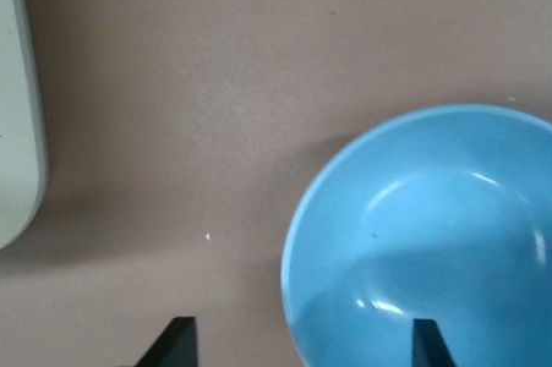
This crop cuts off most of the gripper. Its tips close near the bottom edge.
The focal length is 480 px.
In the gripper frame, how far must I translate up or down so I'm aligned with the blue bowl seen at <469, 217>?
You'd move 40 mm up.

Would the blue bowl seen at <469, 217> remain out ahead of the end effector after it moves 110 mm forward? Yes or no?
No.

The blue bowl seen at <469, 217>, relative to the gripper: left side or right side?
I'd say right.

